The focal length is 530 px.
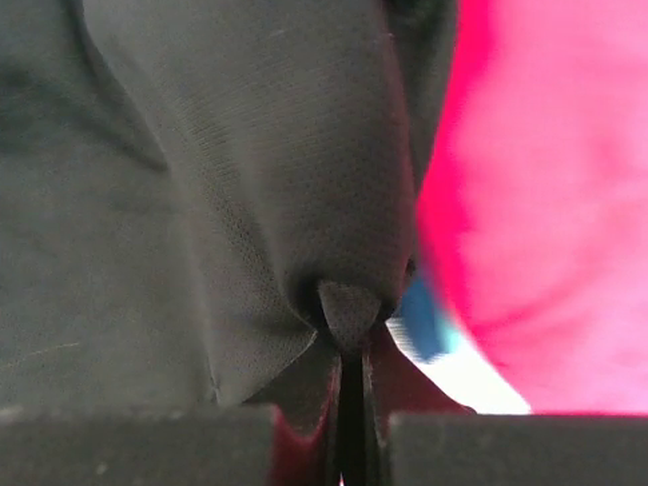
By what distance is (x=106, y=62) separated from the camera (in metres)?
0.17

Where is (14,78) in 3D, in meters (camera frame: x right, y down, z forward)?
(-0.100, -0.054, 0.177)

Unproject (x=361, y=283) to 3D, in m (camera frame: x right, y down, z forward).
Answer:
(0.009, 0.010, 0.123)

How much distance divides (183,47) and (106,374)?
148 mm

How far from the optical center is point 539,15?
124 millimetres

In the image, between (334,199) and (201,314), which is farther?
(201,314)

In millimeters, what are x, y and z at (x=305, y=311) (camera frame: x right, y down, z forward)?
(-5, 17, 133)

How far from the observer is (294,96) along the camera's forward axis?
120mm

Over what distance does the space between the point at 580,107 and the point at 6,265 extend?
0.21 meters

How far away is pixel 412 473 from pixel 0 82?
0.639 ft

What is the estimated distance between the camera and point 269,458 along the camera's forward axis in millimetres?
36

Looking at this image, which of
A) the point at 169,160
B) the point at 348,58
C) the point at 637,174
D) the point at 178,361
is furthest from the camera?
the point at 178,361

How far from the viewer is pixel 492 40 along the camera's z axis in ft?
0.42

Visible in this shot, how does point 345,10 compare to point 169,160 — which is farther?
point 169,160

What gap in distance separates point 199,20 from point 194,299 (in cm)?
9.7

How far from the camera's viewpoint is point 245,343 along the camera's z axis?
0.17 meters

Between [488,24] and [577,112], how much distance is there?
0.04 metres

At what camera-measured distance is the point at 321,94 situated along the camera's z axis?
11.7 centimetres

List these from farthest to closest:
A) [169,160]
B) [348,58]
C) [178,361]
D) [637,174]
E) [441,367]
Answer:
[441,367]
[178,361]
[169,160]
[637,174]
[348,58]

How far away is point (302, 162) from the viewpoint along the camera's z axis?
0.12 meters

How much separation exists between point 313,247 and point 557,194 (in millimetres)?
77

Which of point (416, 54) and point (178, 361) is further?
point (178, 361)

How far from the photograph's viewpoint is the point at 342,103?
0.382 ft
